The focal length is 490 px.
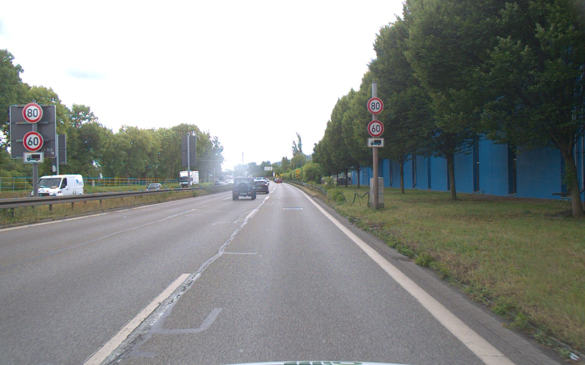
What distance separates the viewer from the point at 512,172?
111 ft

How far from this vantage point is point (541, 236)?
10471 mm

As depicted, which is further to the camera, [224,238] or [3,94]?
[3,94]

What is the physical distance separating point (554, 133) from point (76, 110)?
65.6 meters

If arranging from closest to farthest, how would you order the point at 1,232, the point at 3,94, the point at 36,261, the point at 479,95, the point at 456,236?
the point at 36,261, the point at 456,236, the point at 1,232, the point at 479,95, the point at 3,94

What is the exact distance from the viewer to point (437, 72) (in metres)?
16.2

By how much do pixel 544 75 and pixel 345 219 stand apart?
29.4 feet

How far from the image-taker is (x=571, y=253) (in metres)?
8.65

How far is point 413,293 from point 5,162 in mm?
57314

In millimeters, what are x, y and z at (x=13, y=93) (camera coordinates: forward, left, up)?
(46465, 26766, 7754)

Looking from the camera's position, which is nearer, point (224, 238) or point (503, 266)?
point (503, 266)

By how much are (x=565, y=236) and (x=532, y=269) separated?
4357 millimetres

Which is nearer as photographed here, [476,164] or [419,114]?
[419,114]

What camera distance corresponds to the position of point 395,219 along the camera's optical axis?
17.5 meters

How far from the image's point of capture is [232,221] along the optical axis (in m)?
18.7

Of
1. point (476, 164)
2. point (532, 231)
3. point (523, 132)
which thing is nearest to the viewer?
point (532, 231)

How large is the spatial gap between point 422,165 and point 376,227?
4157cm

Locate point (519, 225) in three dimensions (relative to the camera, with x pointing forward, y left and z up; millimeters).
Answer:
(13683, -6168, -1219)

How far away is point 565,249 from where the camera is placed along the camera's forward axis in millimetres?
9333

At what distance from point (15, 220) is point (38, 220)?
0.98m

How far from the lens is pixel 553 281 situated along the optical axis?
6849mm

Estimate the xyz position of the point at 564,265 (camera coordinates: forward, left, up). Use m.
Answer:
(7.62, -4.14, -1.27)

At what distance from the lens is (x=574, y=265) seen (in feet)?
23.5
